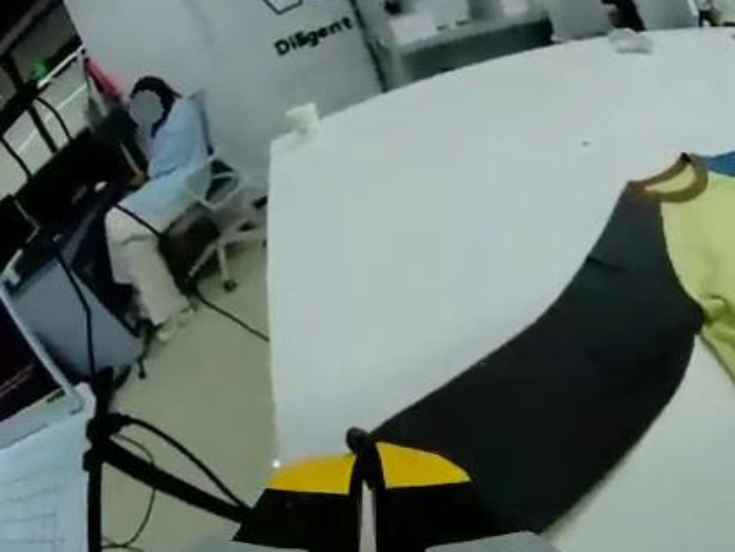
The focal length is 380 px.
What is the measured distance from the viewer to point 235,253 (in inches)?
87.14

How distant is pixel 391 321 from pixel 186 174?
154.4cm

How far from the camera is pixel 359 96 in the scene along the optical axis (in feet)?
7.931

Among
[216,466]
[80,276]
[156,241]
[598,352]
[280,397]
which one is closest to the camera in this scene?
[598,352]

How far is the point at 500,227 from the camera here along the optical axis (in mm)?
389

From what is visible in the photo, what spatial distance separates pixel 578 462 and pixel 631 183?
343mm

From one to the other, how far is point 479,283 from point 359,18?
2485 mm

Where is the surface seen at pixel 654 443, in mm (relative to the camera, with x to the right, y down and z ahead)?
(192, 112, 179)

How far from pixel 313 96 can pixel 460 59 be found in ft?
3.495

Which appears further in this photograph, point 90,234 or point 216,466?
point 90,234

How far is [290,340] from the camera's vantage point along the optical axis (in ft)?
1.232

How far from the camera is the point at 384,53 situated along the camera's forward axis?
2.139 metres

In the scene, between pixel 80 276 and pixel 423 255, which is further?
pixel 80 276

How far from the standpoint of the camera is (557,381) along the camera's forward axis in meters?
0.221

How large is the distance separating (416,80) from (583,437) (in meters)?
2.584

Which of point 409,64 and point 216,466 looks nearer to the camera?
point 216,466

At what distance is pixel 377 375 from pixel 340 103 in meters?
2.477

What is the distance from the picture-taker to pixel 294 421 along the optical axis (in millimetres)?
300

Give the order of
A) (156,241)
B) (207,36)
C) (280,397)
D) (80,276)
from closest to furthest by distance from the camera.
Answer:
(280,397)
(80,276)
(156,241)
(207,36)

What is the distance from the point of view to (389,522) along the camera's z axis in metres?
0.069

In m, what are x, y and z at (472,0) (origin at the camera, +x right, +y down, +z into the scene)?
(0.713, -1.896, 2.008)

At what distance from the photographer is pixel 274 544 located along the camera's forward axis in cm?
6.1

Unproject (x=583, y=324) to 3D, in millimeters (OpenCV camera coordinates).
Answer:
(171, 38, 260)
